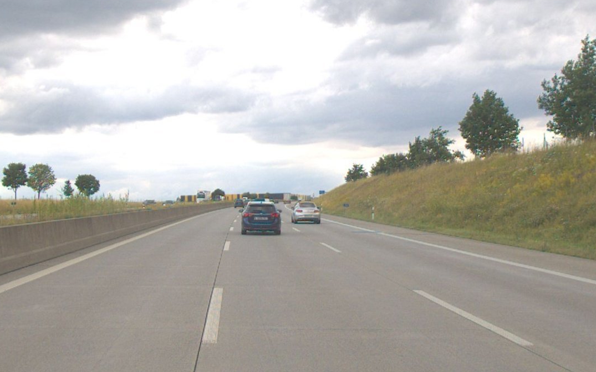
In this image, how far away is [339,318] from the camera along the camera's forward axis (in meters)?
11.5

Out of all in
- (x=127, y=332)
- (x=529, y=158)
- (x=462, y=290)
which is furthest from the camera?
(x=529, y=158)

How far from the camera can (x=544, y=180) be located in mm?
51437

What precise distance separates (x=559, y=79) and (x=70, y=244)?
177ft

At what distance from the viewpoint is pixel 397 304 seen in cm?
1336

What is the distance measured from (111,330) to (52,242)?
13398 millimetres

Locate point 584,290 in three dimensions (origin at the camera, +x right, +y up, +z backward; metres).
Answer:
(4.95, -1.74, -15.66)

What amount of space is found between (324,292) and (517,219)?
32.4 metres

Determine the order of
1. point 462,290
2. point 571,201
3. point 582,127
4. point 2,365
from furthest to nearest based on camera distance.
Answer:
point 582,127 → point 571,201 → point 462,290 → point 2,365

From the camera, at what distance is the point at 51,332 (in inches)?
398

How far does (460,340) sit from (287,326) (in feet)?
6.97

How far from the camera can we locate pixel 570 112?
6885cm

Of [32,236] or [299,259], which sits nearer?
[32,236]

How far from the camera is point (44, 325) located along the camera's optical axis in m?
10.7

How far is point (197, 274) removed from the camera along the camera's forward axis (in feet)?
60.2

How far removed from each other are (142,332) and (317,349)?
2.20 metres

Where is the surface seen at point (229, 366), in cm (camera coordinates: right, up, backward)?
(-63, -158, -819)

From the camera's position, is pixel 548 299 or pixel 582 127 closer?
pixel 548 299

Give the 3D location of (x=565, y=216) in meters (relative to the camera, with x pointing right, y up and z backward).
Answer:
(11.91, -1.30, -40.33)

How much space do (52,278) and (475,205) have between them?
41883mm

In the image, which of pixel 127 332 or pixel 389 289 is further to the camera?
pixel 389 289

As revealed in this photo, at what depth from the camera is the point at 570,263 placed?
22.6m

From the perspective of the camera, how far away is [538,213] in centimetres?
4307
